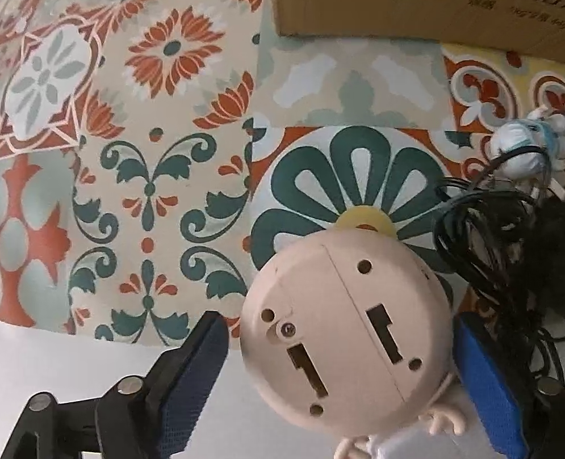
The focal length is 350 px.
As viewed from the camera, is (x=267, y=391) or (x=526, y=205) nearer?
(x=267, y=391)

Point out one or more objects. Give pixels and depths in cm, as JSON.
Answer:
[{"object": "round pink toy", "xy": [348, 338], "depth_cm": 9.9}]

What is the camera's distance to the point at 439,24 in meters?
0.127

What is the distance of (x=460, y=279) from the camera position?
130 millimetres

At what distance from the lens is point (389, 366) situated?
94 mm

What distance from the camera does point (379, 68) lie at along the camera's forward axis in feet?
0.479

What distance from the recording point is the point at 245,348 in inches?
4.24

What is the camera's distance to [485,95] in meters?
0.140

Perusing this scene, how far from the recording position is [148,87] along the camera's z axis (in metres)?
0.153

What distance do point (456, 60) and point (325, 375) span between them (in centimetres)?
15.5

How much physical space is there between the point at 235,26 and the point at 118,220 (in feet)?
0.357

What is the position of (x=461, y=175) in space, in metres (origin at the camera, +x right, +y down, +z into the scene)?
(0.077, -0.024, 0.137)

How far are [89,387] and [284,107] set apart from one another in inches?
6.25

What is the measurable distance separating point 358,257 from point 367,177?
0.050 m

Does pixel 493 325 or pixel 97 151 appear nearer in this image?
pixel 493 325

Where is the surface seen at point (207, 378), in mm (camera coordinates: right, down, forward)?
(-24, 44, 97)

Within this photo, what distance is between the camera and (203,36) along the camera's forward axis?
0.156m

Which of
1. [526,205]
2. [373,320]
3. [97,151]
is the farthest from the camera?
[97,151]
